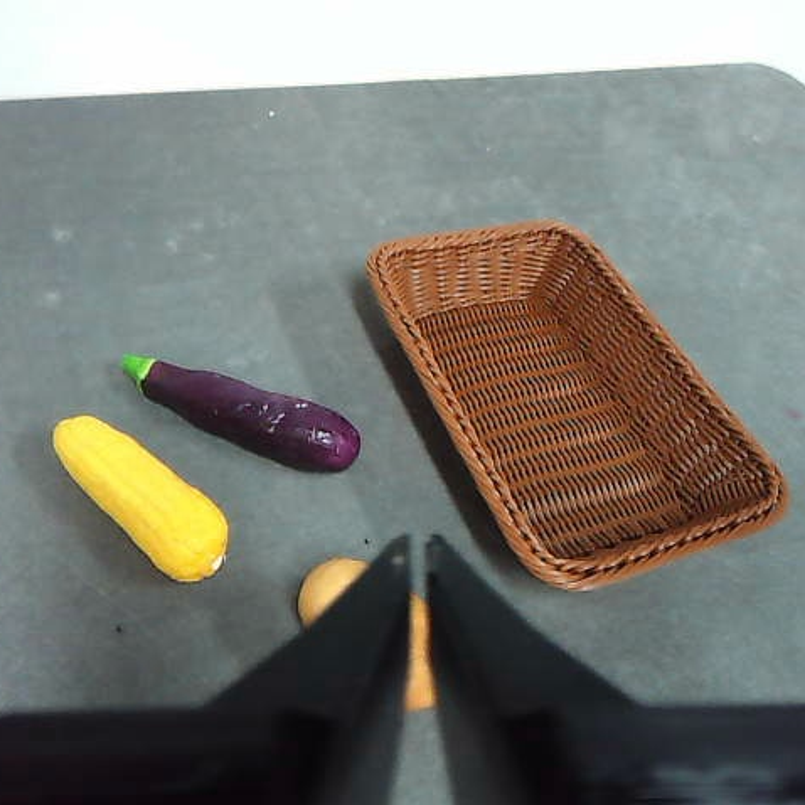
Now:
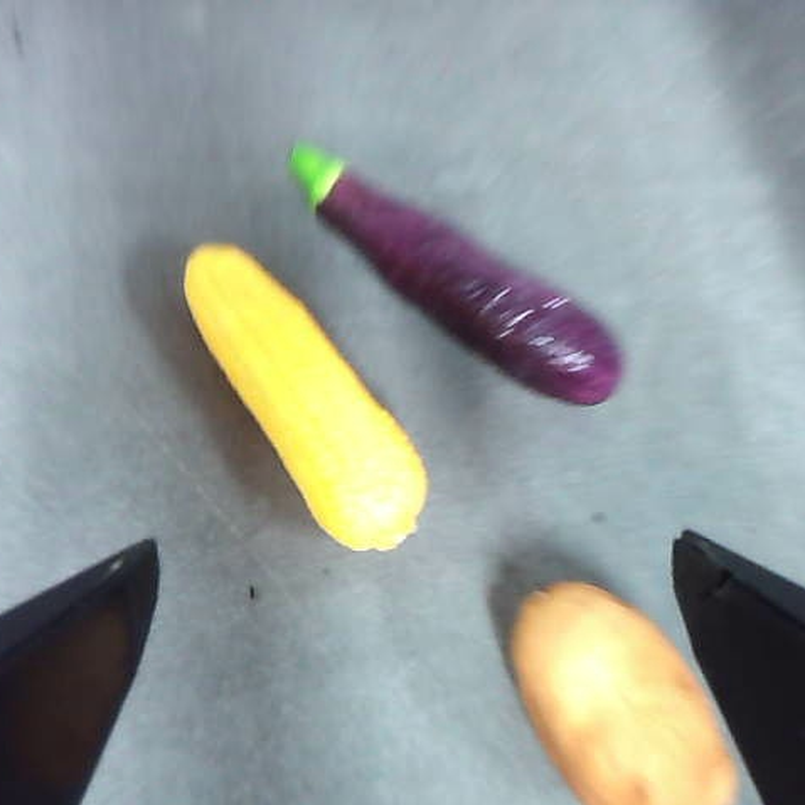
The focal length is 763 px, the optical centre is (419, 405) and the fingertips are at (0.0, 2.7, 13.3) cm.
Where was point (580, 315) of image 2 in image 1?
[320, 409]
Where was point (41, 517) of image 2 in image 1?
out of view
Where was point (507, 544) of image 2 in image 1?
[300, 568]
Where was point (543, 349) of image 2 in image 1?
[299, 433]
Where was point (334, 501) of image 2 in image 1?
[162, 541]
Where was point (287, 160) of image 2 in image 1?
[121, 367]
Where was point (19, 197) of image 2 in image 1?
out of view
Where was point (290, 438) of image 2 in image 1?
[129, 513]
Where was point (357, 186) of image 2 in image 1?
[166, 366]
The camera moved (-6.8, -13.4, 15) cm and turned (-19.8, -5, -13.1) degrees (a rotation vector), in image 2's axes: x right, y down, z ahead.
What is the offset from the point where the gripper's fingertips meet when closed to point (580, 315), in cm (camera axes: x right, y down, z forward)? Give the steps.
In image 1: (320, 409)
Lens distortion: small
Without the rotation = (320, 409) rotated by (19.8, 5, 13.1) degrees = (416, 121)
Shift in y = 121 - 315 = -194 px
Pixels from centre = 121 - 405 = -284 px
Depth = (focal length * move down - pixels from centre * move ahead) / shift = (763 * (-13.4) - (-284) * 15) / (-194) = (-10224.2 - (-4260)) / (-194) = -5964.2 / (-194) = 30.7 cm
Right of the camera = (x - centre x) * depth / focal length = (580 - 419) * 30.7 / 763 = 6.5 cm
Down from the camera = (y - centre y) * depth / focal length = (315 - 405) * 30.7 / 763 = -3.6 cm
Offset = (right, down, depth) - fingertips = (6.5, -3.6, 30.7) - (0.0, 2.7, 13.3) = (6.5, -6.3, 17.4) cm
Would the fingertips close on that exact spot? no
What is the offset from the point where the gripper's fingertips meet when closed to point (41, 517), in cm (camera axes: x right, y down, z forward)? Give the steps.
In image 1: out of view, so can't triangulate
Depth by eye ≈ 28.2 cm
Right of the camera = (x - centre x) * depth / focal length = (41 - 419) * 28.2 / 763 = -14.0 cm
Down from the camera = (y - centre y) * depth / focal length = (517 - 405) * 28.2 / 763 = 4.1 cm
Offset = (right, down, depth) - fingertips = (-14.0, 4.1, 28.2) - (0.0, 2.7, 13.3) = (-14.0, 1.4, 14.9) cm
Would the fingertips close on that exact spot? no
